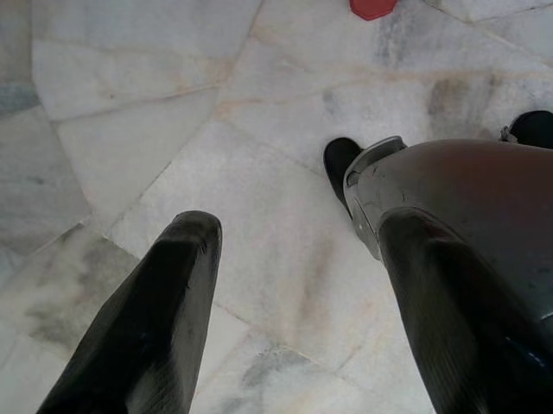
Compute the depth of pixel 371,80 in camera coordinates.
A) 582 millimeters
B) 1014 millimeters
A)
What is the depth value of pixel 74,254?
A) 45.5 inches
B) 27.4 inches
B)
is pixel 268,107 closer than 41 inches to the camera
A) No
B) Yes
B)
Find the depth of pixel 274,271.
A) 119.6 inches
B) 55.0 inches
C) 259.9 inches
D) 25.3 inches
D)
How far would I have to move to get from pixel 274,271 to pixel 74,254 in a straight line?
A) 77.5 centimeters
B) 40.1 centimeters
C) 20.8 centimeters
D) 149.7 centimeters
B)
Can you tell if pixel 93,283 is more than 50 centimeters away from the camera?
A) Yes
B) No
A)
